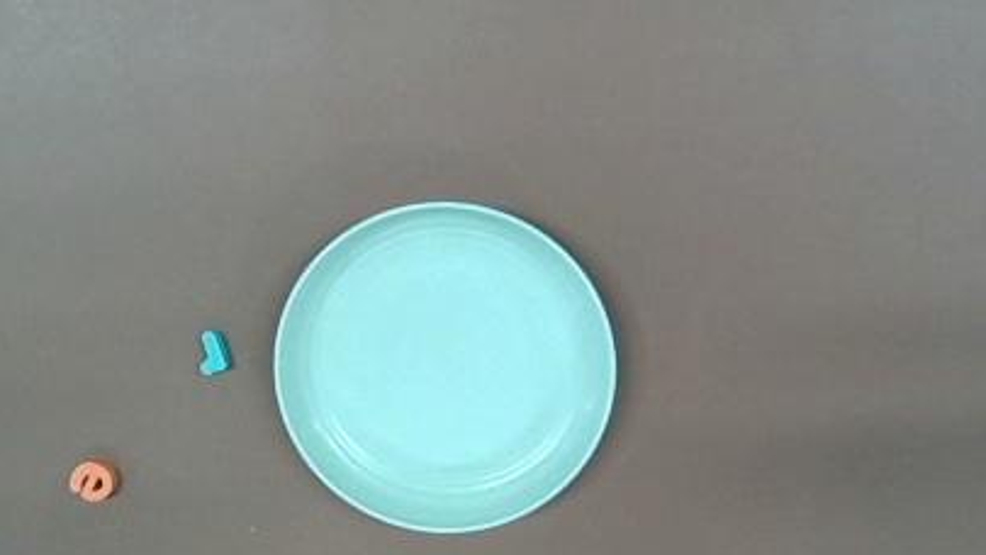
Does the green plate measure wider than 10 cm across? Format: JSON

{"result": true}

